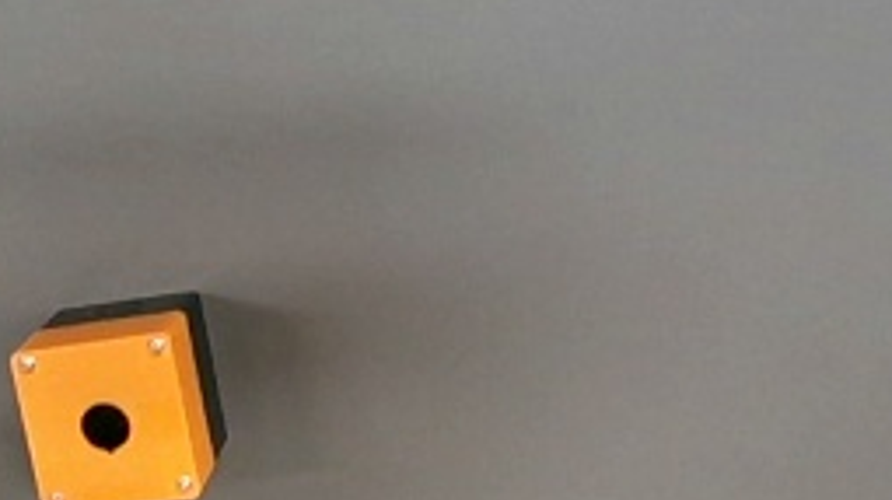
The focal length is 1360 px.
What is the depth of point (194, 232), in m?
0.641
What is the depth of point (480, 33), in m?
0.621
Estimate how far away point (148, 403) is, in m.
0.592
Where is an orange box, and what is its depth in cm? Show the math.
Position in the image: (117, 375)
Opposite edges: (26, 424), (215, 389)
Apparent span = sqrt((215 - 26)^2 + (424 - 389)^2) = 192 px
Actual span ≈ 8.4 cm
Depth = focal length * actual span / apparent span = 1360 * 8.4 / 192 = 59.5 cm
